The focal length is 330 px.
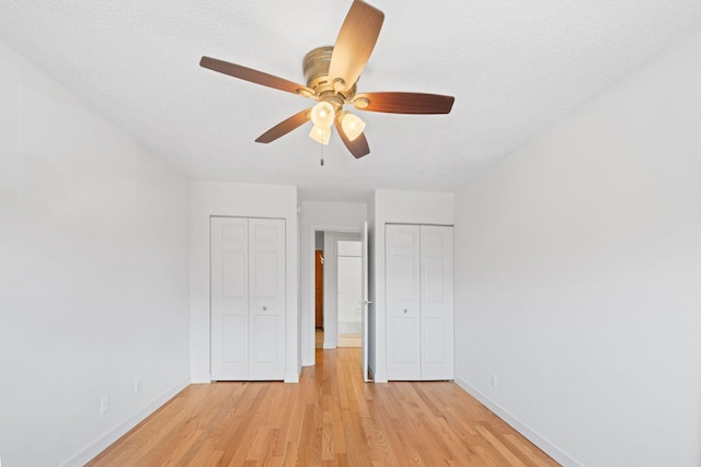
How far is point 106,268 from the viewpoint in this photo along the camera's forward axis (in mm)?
2412

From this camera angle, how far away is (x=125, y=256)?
104 inches

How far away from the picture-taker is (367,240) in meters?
4.20

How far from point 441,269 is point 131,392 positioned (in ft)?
11.2

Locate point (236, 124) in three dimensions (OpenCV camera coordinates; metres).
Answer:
(-0.82, -0.79, 2.39)

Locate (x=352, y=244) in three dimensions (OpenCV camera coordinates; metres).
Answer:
(0.03, 0.22, 6.65)

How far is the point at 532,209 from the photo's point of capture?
267cm

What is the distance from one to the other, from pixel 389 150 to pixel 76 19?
6.92 feet

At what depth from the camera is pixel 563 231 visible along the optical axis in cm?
232

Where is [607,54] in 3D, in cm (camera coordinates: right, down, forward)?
(126, -88, 162)

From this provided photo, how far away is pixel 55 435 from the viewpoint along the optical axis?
6.40 ft

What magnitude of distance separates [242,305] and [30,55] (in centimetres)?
294

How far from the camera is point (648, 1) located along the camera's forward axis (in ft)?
4.28

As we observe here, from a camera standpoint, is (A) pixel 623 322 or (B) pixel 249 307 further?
(B) pixel 249 307

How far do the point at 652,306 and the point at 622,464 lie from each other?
92 cm

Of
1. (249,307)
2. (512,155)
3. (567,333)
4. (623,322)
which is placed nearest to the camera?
(623,322)

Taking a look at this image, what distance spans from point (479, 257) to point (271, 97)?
2670mm

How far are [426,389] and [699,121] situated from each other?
131 inches

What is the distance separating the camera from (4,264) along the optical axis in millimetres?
1646

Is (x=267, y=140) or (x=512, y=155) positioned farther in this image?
(x=512, y=155)

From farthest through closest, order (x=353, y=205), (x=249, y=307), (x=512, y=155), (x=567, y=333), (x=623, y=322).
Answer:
(x=353, y=205) > (x=249, y=307) > (x=512, y=155) > (x=567, y=333) > (x=623, y=322)

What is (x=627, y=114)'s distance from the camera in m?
1.85
